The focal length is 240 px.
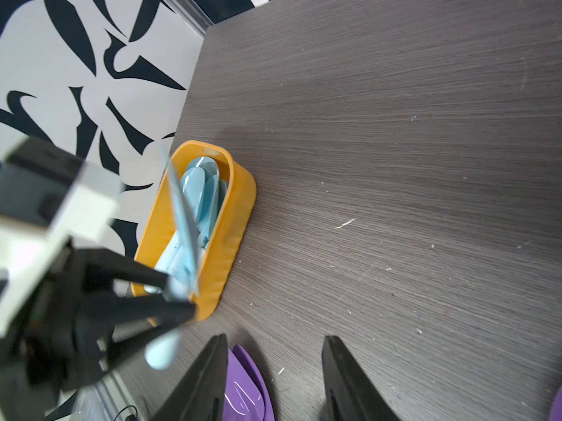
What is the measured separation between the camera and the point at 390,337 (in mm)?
219

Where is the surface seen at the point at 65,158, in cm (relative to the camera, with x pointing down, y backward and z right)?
(-2.5, -11.9, -10.9)

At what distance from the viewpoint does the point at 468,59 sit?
23.3 cm

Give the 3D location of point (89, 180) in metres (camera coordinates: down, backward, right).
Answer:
(-0.014, -0.115, -0.094)

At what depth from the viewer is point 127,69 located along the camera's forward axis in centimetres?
49.3

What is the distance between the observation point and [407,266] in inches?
8.80

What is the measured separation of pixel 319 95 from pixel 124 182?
457 millimetres

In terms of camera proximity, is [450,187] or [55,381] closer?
[55,381]

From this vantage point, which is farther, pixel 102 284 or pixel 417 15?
pixel 417 15

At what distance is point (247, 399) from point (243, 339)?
6.0 centimetres

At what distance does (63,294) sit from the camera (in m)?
0.145

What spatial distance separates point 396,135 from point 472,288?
0.498 ft

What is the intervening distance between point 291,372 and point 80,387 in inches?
7.56

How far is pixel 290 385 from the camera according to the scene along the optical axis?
26.2 centimetres

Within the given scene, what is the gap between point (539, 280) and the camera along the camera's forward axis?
0.573 feet

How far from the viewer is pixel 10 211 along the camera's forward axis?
104 millimetres

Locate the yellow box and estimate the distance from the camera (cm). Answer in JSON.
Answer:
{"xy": [232, 233], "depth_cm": 31.7}

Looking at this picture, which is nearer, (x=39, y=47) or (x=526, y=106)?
(x=526, y=106)
